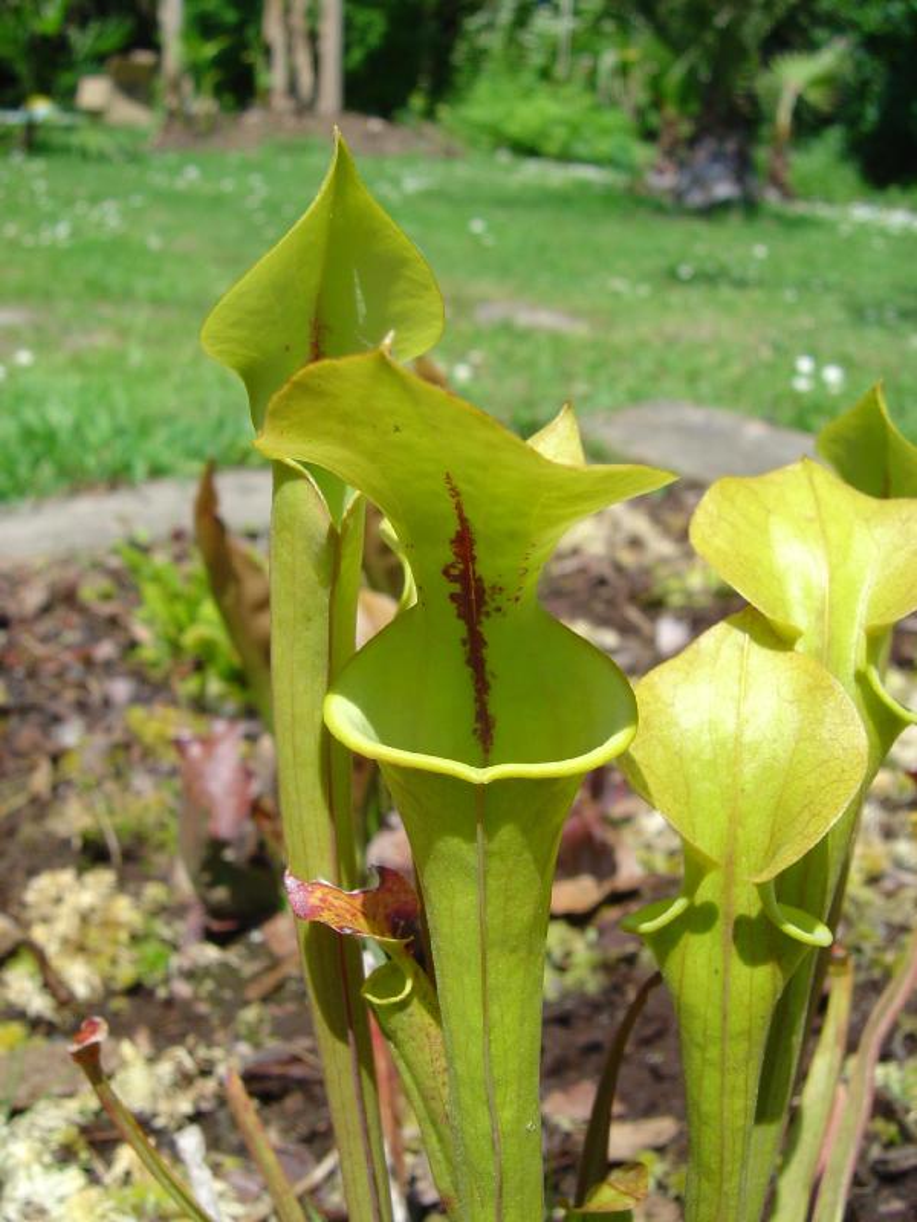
Operator: Measure longest side of the pitcher mouth opening near 523,707. Tell me briefly.
Robot: Roughly 67 millimeters.
Operator: Which lies at a shorter distance from the camera: the pitcher mouth opening near 523,707 or the plant stem near 607,1100? Tell me briefly.
Robot: Looks like the pitcher mouth opening.
